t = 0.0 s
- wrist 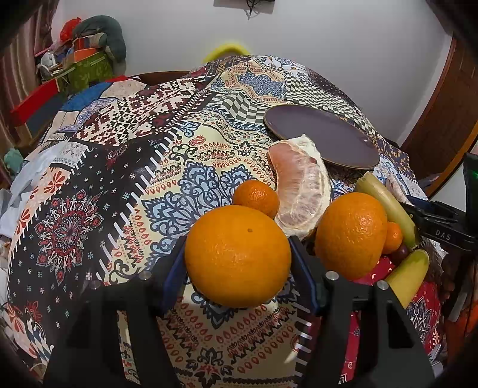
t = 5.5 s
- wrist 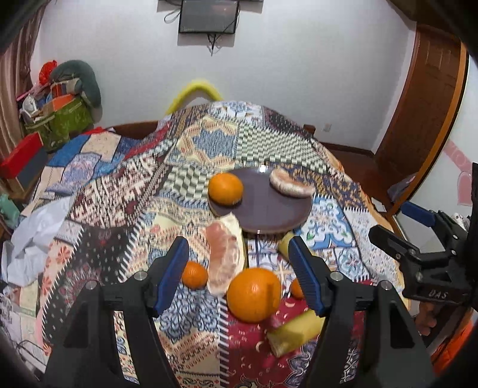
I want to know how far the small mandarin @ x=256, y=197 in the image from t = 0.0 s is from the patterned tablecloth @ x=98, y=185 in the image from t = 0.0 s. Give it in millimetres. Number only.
166
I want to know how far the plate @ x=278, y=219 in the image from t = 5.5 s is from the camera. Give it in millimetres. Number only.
305
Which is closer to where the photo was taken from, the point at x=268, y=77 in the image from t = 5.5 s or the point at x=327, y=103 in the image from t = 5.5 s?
point at x=268, y=77 in the image from t = 5.5 s
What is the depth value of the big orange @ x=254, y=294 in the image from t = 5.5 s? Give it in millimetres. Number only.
165
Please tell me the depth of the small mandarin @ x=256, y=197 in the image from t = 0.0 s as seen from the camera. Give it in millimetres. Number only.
129
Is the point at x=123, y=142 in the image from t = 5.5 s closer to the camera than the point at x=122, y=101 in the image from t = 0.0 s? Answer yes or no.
No.
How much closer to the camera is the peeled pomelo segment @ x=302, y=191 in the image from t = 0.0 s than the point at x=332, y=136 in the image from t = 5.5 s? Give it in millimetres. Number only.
1573
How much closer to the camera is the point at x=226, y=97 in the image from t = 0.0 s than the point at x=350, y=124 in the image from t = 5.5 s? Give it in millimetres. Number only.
1366
